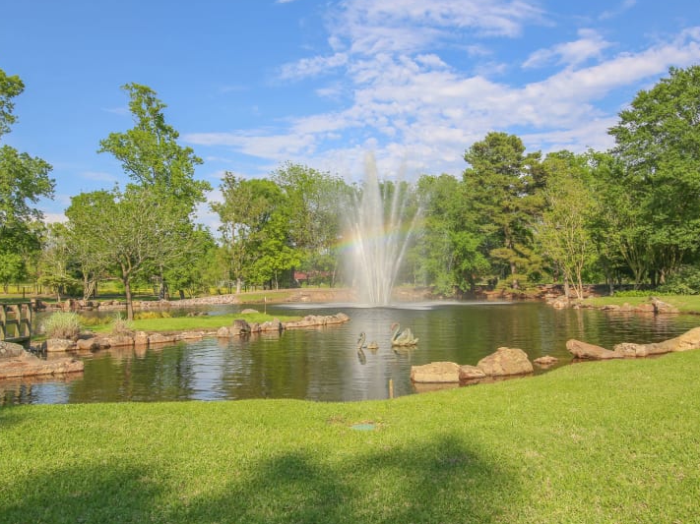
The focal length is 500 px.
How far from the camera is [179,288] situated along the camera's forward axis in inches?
2818

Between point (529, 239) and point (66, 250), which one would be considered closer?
point (66, 250)

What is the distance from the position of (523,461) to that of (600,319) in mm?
34623

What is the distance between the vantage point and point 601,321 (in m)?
36.0

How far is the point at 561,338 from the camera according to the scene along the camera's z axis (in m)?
28.1

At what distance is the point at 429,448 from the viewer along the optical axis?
26.1 feet

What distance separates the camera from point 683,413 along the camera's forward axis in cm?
936

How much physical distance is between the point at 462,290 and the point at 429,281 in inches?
189

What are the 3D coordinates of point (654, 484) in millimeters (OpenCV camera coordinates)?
(3763, 2761, 6468)

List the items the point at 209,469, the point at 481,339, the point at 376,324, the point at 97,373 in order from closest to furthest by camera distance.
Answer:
the point at 209,469 < the point at 97,373 < the point at 481,339 < the point at 376,324

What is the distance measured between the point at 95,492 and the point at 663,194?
5355 cm

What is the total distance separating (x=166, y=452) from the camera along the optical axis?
7735mm

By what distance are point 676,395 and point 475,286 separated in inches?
2694

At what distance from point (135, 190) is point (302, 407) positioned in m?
46.6

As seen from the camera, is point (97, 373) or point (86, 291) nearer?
point (97, 373)

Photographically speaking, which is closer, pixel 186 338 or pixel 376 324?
pixel 186 338

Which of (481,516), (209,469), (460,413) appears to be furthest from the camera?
(460,413)

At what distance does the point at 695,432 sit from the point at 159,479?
8178 millimetres

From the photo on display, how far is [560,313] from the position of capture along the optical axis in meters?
44.6

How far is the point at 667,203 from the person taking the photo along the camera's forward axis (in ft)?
160

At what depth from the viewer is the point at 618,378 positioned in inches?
522

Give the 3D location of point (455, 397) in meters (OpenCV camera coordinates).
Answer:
(2.51, 3.26, 12.23)

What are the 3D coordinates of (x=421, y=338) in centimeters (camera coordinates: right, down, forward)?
(404, 435, 2880)
